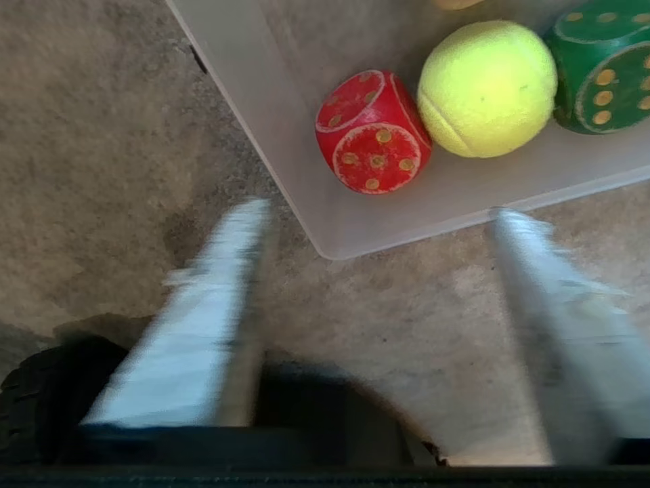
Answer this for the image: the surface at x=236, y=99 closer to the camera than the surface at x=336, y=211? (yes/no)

yes

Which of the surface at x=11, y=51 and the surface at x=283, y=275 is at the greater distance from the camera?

Of the surface at x=11, y=51 and the surface at x=283, y=275, the more distant from the viewpoint is the surface at x=283, y=275.

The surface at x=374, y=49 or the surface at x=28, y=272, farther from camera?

Of the surface at x=374, y=49 and the surface at x=28, y=272, the more distant from the viewpoint is the surface at x=28, y=272.

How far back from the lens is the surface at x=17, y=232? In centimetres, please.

From the lens, the surface at x=17, y=232 is about 34.0 cm away.

